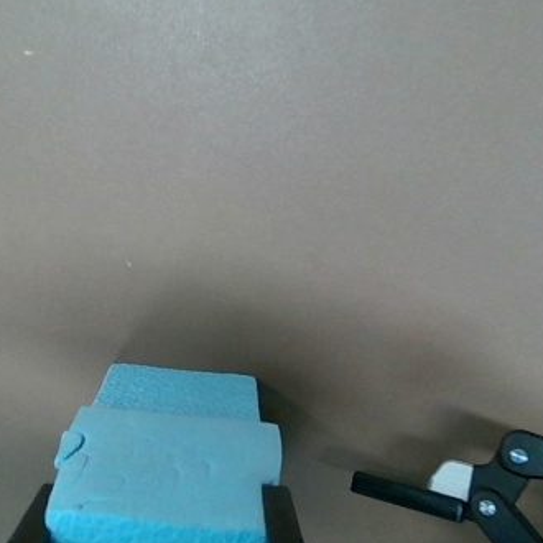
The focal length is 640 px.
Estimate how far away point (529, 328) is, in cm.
25.5
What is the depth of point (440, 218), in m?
0.25
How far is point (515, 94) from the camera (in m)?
0.24
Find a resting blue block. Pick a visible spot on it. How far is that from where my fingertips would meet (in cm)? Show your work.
Where the fingertips would meet: pixel (164, 521), depth: about 16.4 cm
Resting blue block: pixel (153, 512), depth: about 14.2 cm
Ahead = object depth - fingertip depth = 14.2 - 16.4 = -2.2 cm
Right of the fingertips: about -0.1 cm
Down from the fingertips: about -1.0 cm
Total distance = sqrt(ahead^2 + right^2 + down^2) = sqrt((-2.2)^2 + (-0.1)^2 + (-1.0)^2) = 2.4 cm
